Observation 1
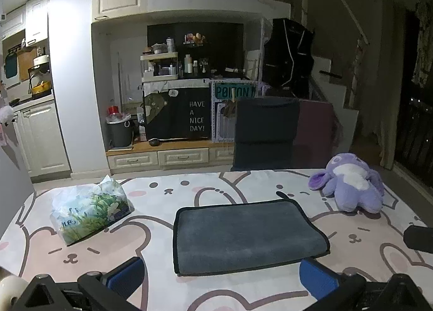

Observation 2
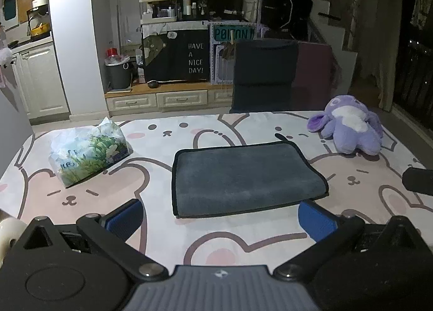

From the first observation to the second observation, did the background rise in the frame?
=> yes
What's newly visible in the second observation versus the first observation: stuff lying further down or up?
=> down
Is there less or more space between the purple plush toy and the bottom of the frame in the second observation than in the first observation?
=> more
